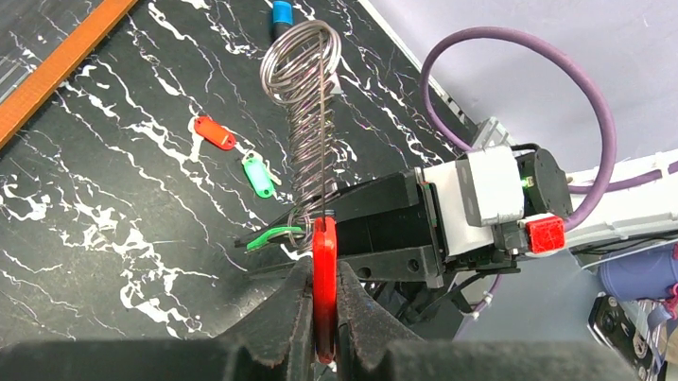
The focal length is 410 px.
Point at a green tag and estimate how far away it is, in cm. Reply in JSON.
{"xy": [256, 170], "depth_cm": 46.8}
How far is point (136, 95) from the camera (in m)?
0.43
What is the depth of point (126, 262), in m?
0.38
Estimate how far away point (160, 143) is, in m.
0.43
